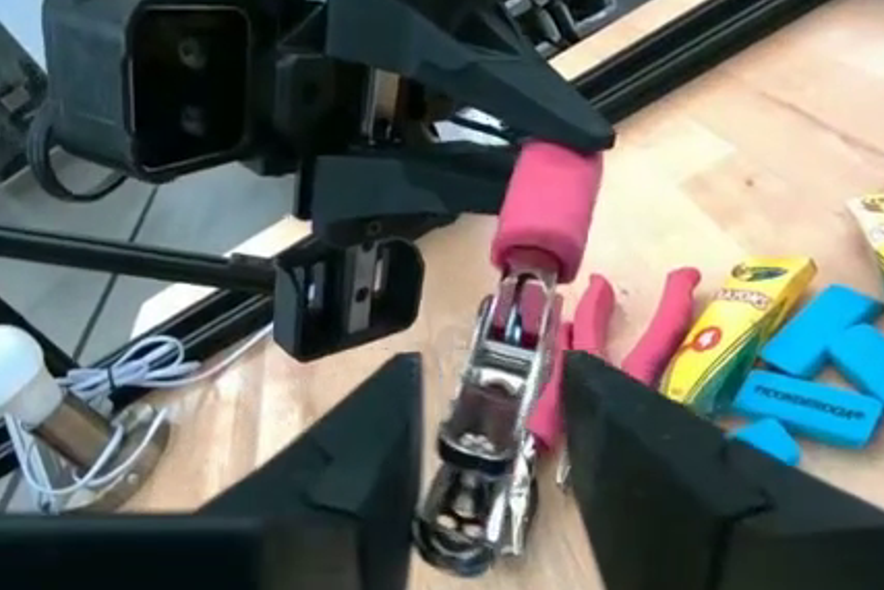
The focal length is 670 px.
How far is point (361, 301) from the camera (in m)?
0.230
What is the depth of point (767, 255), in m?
0.361
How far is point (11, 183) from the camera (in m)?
5.103
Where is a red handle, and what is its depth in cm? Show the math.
Location: (547, 197)
Edge pixels: (503, 201), (590, 222)
Size in pixels = sqrt((590 - 503)^2 + (222 - 201)^2) = 89 px
Physical size: about 1.9 cm
Depth = focal length * physical size / size in pixels = 670 * 1.9 / 89 = 14.3 cm
